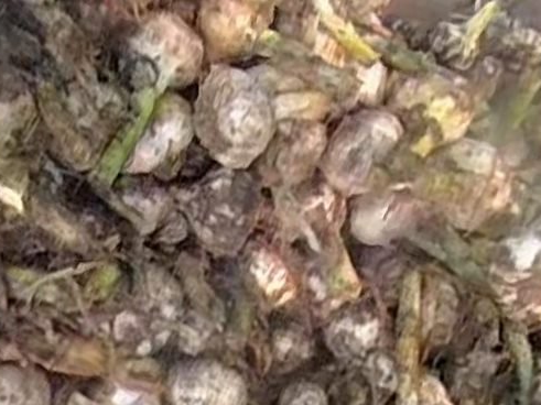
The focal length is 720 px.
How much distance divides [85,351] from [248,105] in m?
0.168

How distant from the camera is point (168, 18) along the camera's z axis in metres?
0.419

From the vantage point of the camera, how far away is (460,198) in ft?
1.542

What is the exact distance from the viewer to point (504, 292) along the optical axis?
0.487 metres

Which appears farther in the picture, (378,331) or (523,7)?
(523,7)

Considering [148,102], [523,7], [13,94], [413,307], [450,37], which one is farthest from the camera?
[523,7]

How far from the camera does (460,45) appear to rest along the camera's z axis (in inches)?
29.77

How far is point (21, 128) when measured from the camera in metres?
0.321

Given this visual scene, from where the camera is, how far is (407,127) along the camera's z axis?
499 mm

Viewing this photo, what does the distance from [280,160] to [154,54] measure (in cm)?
9.6

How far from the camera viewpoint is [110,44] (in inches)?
16.81

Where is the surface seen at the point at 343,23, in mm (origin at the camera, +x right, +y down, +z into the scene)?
(46, -114, 464)

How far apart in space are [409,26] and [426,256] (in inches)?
13.68

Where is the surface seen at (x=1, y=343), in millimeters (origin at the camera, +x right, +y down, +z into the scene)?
(-144, 76, 382)

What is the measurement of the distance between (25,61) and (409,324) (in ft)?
1.000

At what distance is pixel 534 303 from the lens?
48.7 centimetres

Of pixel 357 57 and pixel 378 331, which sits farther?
pixel 378 331

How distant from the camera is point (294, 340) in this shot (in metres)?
0.527

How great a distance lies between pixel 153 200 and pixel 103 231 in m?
0.035

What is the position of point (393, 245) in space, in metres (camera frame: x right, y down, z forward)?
(0.094, 0.033, 0.554)

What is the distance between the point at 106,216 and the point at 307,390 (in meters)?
0.198

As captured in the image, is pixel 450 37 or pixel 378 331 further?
pixel 450 37

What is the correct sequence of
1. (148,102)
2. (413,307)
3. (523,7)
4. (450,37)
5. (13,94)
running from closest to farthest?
(13,94)
(148,102)
(413,307)
(450,37)
(523,7)
